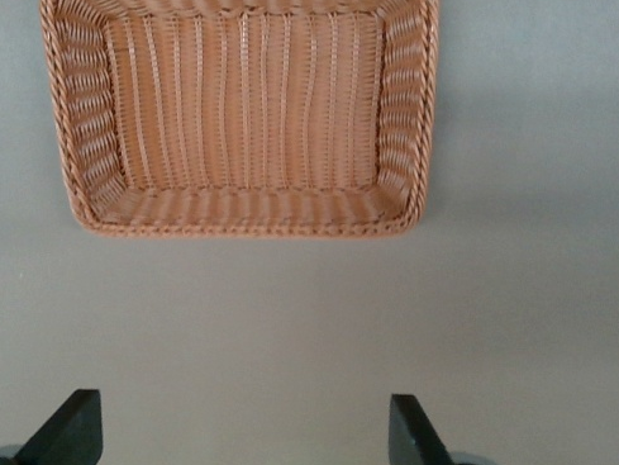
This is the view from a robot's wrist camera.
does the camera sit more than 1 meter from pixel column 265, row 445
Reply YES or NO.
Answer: NO
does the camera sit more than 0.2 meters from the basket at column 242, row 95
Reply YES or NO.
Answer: YES
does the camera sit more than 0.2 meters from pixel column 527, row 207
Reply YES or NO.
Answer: YES
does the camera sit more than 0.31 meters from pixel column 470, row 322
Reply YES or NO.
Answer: YES
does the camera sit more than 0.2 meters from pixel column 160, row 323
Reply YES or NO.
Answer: YES
